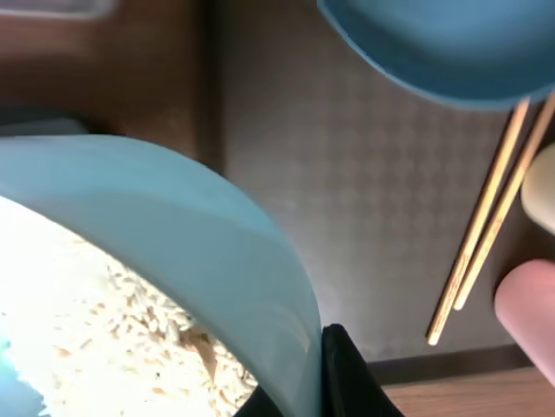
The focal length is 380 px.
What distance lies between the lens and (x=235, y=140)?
0.707 feet

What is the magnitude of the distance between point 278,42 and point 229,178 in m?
0.080

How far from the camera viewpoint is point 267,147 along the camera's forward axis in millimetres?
218

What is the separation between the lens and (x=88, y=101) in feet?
0.672

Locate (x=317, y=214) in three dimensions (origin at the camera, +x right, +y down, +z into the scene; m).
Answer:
(0.025, 0.004, 0.233)

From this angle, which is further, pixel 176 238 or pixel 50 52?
pixel 50 52

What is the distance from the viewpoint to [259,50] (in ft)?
0.664

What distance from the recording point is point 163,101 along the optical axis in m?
0.208

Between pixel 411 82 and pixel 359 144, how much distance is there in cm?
5.5

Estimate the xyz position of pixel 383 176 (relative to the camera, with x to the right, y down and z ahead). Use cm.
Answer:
(6.6, -2.0, 22.9)

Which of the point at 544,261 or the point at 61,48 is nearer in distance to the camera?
the point at 61,48

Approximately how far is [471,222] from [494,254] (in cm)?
3.3

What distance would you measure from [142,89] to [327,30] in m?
0.104

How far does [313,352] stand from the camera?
0.076 meters

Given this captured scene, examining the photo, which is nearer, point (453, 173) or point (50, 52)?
point (50, 52)

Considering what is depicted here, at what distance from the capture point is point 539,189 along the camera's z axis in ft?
0.739

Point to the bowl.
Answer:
(207,232)

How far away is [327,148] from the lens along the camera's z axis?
0.221m
